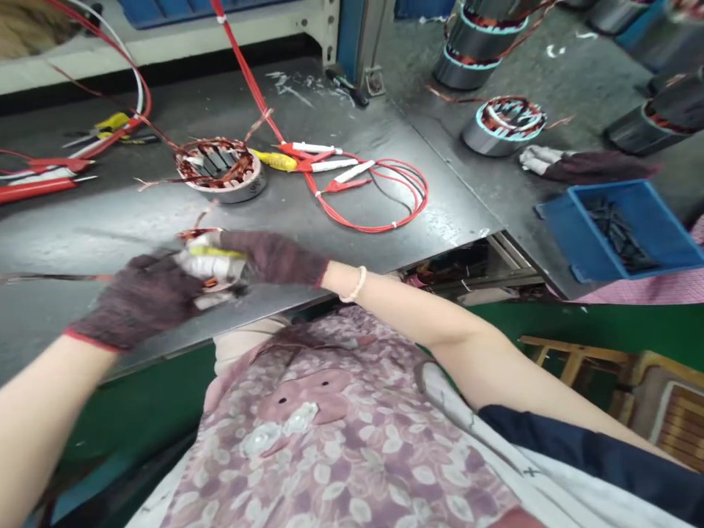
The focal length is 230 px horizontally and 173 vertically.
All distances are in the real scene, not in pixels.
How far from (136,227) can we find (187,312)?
23.1 cm

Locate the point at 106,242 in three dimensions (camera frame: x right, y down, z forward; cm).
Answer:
(-38.5, -4.5, 34.3)

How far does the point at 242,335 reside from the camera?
0.456 meters

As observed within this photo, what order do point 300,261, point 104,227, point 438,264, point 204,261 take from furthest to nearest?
1. point 438,264
2. point 104,227
3. point 300,261
4. point 204,261

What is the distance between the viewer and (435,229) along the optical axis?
396mm

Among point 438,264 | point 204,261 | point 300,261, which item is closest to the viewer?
point 204,261

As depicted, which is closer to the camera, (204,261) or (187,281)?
(204,261)

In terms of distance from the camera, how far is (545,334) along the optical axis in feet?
3.874

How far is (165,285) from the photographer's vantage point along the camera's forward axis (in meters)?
0.239

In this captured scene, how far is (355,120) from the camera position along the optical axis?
0.445 metres

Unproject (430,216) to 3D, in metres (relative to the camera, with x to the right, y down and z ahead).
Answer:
(0.134, -0.109, 0.403)

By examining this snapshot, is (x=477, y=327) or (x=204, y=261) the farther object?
(x=477, y=327)

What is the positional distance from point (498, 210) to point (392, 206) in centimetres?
19.1

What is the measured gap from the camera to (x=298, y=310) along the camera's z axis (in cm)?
93.6

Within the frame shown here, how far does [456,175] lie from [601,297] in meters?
0.545

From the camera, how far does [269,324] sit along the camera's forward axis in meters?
0.487

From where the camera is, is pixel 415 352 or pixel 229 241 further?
pixel 415 352

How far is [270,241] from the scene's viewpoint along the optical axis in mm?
236

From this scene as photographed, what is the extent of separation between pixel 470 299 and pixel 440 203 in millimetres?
421

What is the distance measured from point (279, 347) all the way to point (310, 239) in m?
0.257

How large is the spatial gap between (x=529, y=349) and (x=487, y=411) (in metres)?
1.168

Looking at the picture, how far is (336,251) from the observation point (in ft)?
1.192

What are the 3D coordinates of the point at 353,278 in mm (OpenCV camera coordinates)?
(1, 22, 274)
